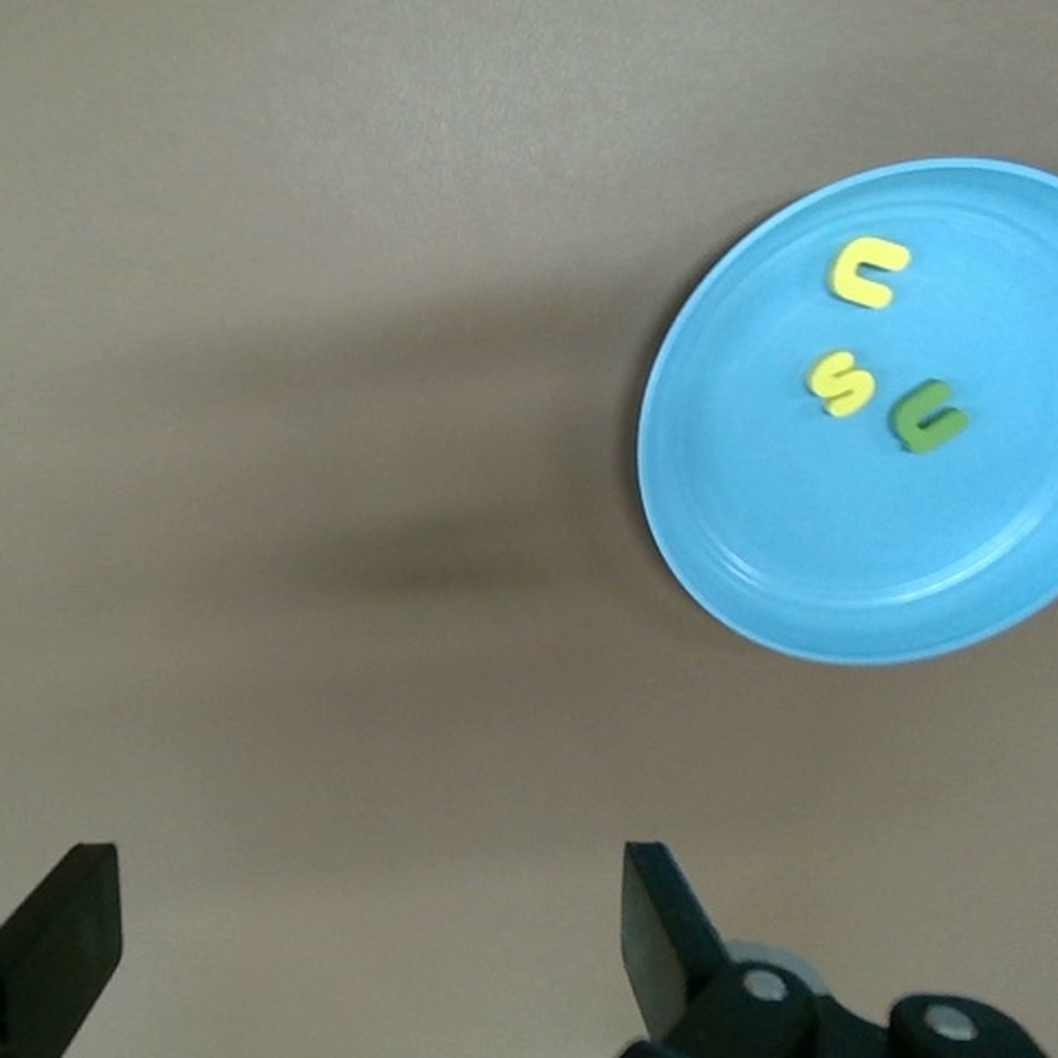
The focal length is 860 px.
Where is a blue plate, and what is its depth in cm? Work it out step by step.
Position in the image: (818, 554)
Opposite edges: (880, 168), (880, 662)
Apparent size = 662 - 168 = 494 px
True size ≈ 19.3 cm
Distance = focal length · true size / apparent size = 860 · 19.3 / 494 = 33.6 cm
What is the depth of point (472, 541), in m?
0.37
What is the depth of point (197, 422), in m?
0.36
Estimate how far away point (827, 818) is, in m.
0.41
